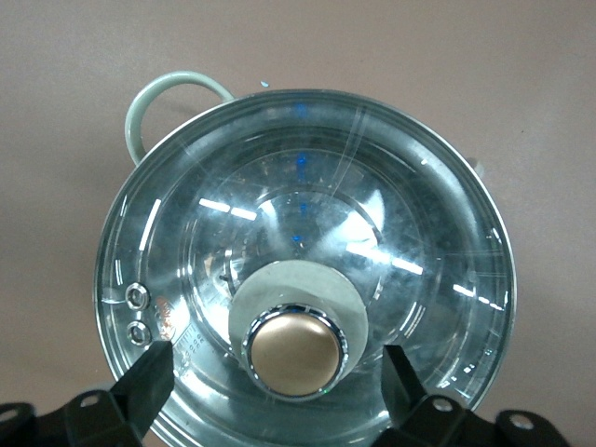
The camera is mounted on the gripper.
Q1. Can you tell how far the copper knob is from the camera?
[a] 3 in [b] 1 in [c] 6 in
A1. c

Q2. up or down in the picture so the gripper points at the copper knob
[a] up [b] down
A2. a

